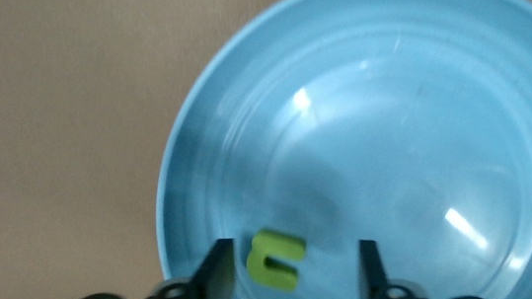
Say how far the tool tip is from the blue plate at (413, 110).
Answer:
8.9cm
